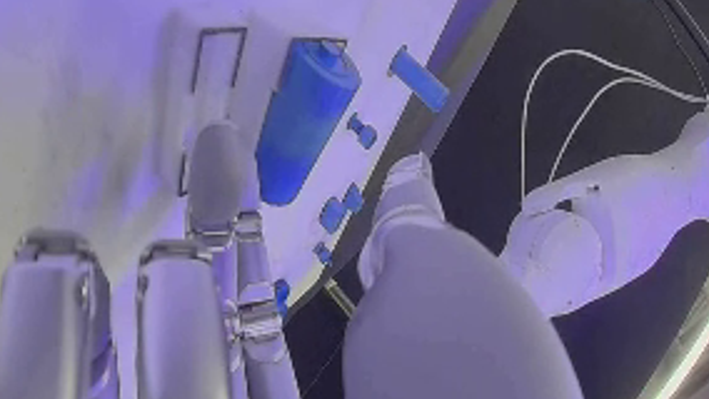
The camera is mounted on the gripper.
What's the actual width across the blue cylinder, in millimeters? No need to be exact. Number only.
=> 30
How far from the camera would you say the blue cylinder is, in millimeters? No need to be exact. Number only.
=> 135
